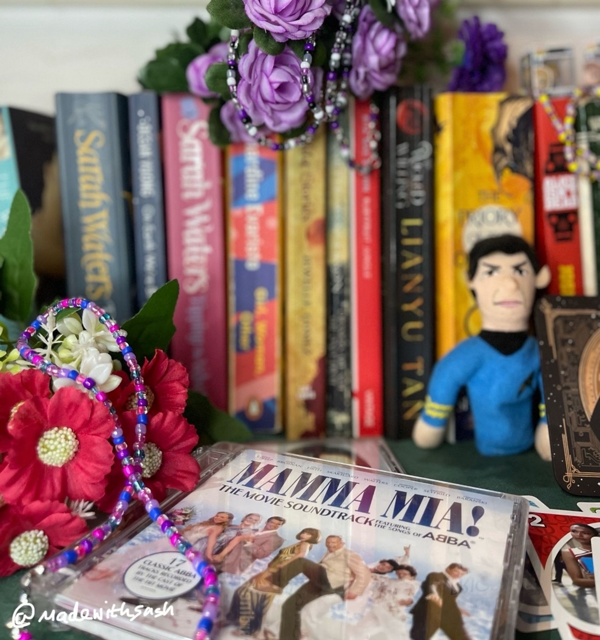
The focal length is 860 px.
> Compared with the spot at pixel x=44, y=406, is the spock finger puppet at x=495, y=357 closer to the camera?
no
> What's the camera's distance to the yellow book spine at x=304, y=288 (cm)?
46.9
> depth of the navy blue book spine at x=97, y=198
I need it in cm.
45.9
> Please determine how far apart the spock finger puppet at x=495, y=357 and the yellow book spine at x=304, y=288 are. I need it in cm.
10.8
